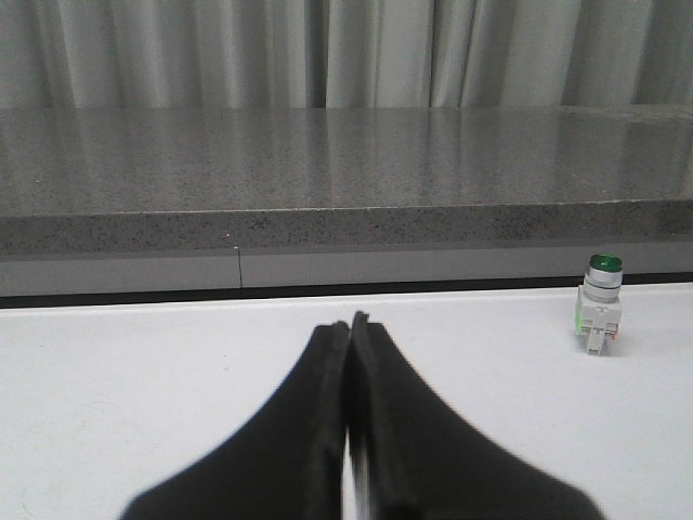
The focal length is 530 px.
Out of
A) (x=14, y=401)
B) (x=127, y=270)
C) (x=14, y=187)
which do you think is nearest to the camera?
(x=14, y=401)

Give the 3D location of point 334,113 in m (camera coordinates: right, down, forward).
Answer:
(-0.026, -0.235, 1.018)

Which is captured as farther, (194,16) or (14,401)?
(194,16)

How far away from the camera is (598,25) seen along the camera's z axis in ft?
3.779

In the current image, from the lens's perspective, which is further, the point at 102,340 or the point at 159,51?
the point at 159,51

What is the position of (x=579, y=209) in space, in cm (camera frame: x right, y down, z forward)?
(22.8, -2.6, 52.5)

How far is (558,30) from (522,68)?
0.098 metres

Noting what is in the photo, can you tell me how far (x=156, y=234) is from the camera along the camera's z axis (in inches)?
19.81

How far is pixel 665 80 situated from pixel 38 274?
1.240m

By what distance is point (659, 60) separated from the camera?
1151 millimetres

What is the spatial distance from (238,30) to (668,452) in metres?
0.979

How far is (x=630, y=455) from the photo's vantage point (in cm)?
34.9

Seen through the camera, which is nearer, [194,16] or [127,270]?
[127,270]

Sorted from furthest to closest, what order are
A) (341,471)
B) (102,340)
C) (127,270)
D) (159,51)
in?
1. (159,51)
2. (127,270)
3. (102,340)
4. (341,471)

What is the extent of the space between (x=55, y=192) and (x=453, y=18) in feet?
2.656

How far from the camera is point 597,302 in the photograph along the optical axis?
436 millimetres

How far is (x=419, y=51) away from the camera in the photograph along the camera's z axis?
1072 millimetres

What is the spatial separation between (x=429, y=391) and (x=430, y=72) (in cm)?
109.3

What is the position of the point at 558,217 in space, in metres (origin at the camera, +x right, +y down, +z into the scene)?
(0.208, -0.018, 0.526)

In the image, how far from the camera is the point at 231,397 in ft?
1.319

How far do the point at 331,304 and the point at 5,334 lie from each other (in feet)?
0.969

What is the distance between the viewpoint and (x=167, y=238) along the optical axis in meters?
0.506

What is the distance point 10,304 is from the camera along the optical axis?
52.4 cm
